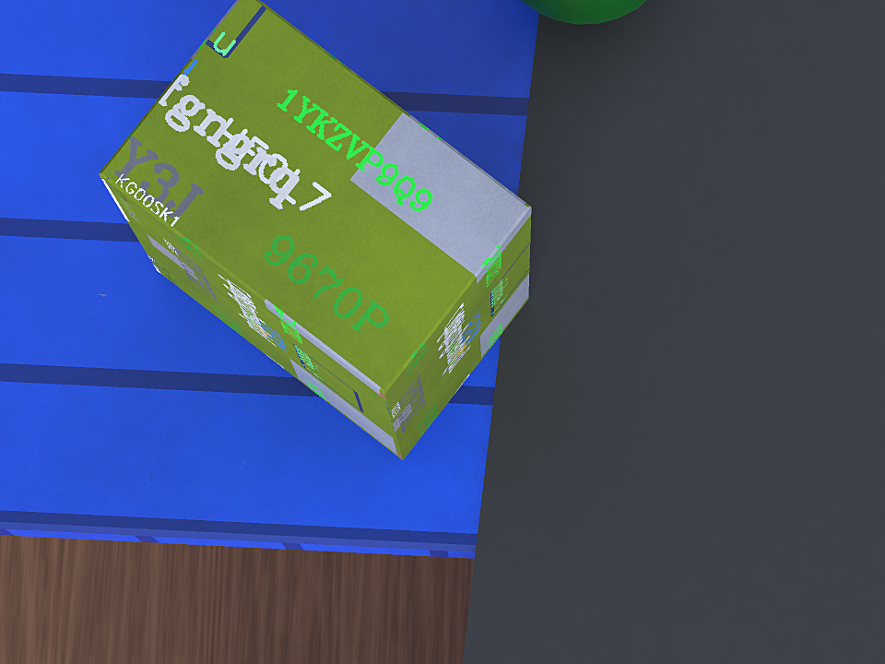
Q: Let me know the depth of point (476, 363).
A: about 1.165 meters
Q: How far does the camera sit from the box at (324, 224)?
A: about 1.005 meters
Q: How far is point (300, 86) from me, looking through this camera?
A: about 1.010 meters
Q: What distance is point (450, 364) from the camera at?
A: about 1.098 meters
Q: Please compute the straight-line distance between point (476, 363) and the box at (324, 224).
A: about 0.169 meters
Q: Need depth of point (453, 264) from the camera.
A: about 1.003 meters
Q: How far is it from point (47, 389) over to point (620, 130)?
A: about 0.192 meters
Q: From this vantage point, how far off is point (423, 384)?
A: about 1.068 meters
